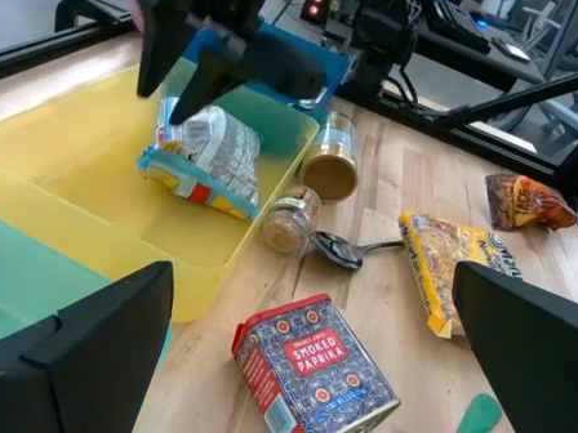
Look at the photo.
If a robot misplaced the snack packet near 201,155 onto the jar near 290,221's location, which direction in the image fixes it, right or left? Left
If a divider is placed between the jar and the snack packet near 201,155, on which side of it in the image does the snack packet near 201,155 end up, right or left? Left
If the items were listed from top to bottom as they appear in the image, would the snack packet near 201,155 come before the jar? Yes
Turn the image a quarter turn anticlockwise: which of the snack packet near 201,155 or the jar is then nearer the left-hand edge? The snack packet
